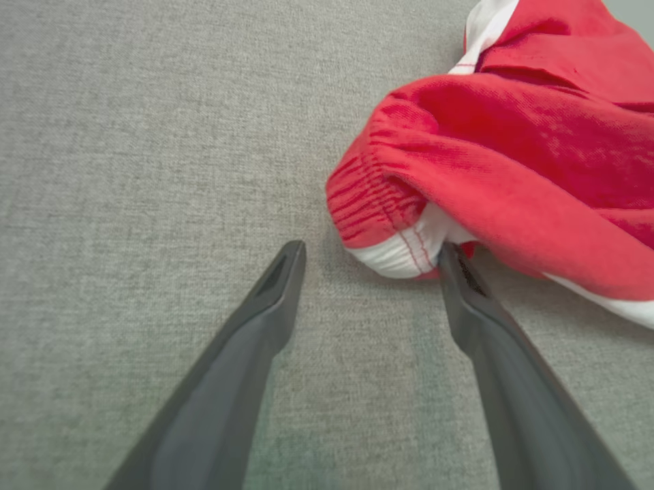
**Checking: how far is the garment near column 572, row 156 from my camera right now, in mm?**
I'd estimate 102 mm.

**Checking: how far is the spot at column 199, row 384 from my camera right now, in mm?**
I'd estimate 65 mm.

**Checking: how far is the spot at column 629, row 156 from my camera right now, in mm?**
I'd estimate 100 mm.

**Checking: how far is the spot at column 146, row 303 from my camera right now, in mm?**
I'd estimate 101 mm.

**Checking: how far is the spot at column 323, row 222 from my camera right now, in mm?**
I'd estimate 121 mm.

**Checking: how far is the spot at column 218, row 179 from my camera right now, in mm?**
I'd estimate 121 mm.

